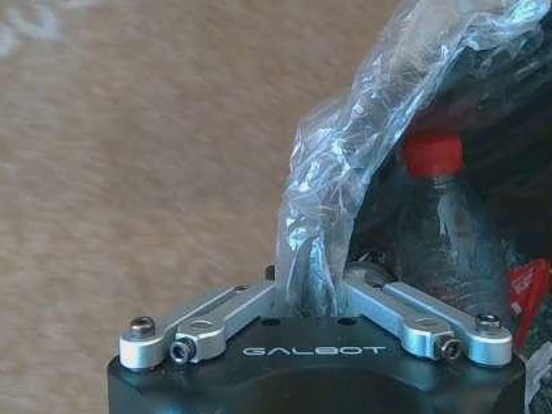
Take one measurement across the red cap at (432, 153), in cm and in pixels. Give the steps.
True size ≈ 1.9 cm
Edge pixels: (430, 131), (436, 177)
Size in pixels = √((436 - 430)² + (177 - 131)²) = 46 px
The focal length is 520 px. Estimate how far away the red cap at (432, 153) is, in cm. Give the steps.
Distance from the camera = focal length × true size / size in pixels = 520 × 1.9 / 46 = 21.5 cm
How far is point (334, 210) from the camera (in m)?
0.157
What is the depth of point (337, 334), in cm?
13.7
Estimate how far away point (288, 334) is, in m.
0.139
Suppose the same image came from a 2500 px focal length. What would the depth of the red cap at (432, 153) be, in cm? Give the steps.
Distance from the camera = focal length × true size / size in pixels = 2500 × 1.9 / 46 = 103.3 cm
